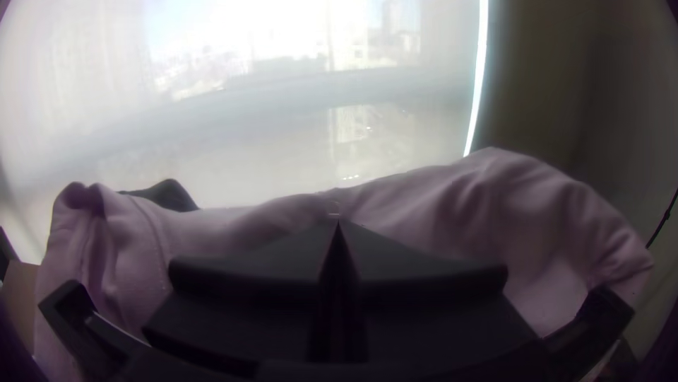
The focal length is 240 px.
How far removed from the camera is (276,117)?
1.225ft

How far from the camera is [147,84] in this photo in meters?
0.279

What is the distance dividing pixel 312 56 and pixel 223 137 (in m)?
0.190

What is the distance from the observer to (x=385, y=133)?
443mm

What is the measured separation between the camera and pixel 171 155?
34.5 cm

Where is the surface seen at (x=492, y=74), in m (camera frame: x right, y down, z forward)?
(0.328, -0.188, 0.422)

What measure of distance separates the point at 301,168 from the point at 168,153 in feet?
0.799

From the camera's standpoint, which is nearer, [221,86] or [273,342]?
[273,342]

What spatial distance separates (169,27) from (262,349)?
39.7 cm

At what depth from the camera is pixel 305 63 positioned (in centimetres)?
34.3

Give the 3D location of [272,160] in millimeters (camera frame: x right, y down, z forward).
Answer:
(-115, -2, 403)

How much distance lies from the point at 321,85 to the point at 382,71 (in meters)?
0.106

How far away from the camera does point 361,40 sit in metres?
0.346

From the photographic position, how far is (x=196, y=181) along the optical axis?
37.8 centimetres

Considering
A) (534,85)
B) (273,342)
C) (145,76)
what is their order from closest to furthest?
(273,342) < (145,76) < (534,85)

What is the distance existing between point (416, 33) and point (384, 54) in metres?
0.073

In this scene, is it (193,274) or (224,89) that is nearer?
(193,274)

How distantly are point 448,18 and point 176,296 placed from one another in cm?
49.1

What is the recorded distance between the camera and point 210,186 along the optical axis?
0.390 m

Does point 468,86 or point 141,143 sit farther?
point 468,86

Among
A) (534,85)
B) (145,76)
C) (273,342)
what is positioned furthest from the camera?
(534,85)

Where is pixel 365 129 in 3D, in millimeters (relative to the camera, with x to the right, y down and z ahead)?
(46, -59, 427)

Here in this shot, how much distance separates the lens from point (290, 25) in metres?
0.308
